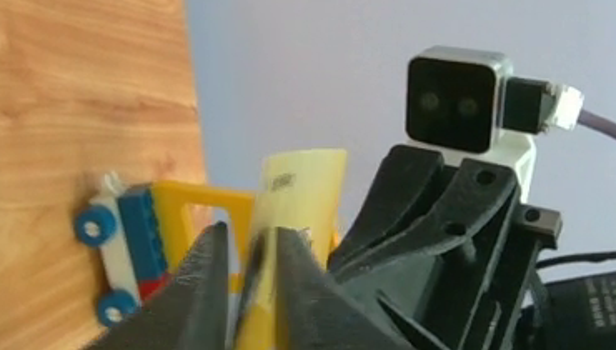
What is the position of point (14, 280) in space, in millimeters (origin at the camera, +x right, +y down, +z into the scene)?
(-170, 61, 407)

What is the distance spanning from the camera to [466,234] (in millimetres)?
261

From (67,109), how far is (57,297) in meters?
0.130

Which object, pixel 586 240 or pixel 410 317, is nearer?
pixel 410 317

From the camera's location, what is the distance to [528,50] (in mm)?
748

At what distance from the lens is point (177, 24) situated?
2.418 ft

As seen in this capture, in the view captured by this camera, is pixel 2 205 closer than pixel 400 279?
No

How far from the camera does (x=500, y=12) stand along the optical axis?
2.465 ft

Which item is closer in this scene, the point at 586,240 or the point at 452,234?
the point at 452,234

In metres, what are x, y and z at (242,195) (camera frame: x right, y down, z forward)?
(-0.046, 0.014, 0.498)

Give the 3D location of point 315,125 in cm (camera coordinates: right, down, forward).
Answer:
(0.7, -5.4, 78.9)

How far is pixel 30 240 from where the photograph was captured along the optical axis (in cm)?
42.9

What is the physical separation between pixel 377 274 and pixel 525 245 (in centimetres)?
8.7

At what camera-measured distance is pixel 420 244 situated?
25.1 centimetres

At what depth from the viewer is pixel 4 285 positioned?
1.309 feet

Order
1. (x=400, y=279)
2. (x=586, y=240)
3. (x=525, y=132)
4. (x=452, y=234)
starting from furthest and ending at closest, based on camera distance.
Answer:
1. (x=586, y=240)
2. (x=525, y=132)
3. (x=452, y=234)
4. (x=400, y=279)

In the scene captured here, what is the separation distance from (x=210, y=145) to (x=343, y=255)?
58.3 cm

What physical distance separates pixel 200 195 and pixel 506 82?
0.248 m

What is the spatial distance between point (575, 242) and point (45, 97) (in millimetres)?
539

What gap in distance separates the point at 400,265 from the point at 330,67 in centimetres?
56.0

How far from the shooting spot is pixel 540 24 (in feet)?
2.447

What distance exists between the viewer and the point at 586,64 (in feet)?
2.433

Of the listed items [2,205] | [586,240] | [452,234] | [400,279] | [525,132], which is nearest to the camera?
[400,279]
